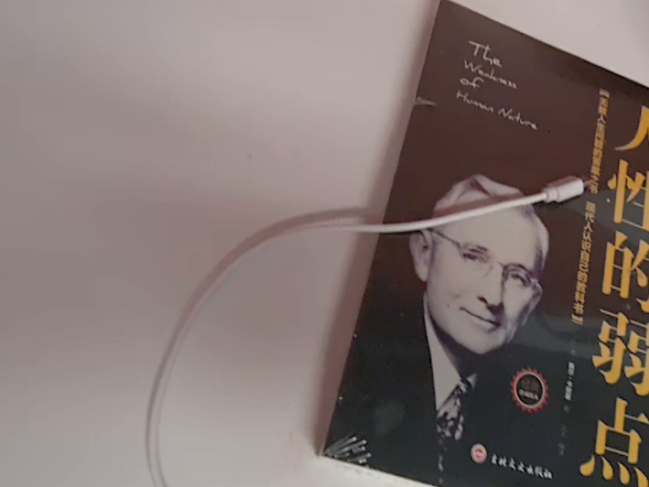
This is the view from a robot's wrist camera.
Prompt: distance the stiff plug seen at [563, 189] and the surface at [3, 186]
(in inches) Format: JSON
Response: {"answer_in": 8.7}

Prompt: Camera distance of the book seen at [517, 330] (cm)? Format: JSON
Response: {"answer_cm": 24.4}

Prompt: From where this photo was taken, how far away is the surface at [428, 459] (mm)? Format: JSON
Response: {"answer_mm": 223}

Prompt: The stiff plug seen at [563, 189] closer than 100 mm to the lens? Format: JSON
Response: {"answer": false}

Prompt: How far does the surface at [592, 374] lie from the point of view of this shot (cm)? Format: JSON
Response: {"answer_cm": 24.1}

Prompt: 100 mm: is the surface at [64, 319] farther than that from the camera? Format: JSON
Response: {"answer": true}

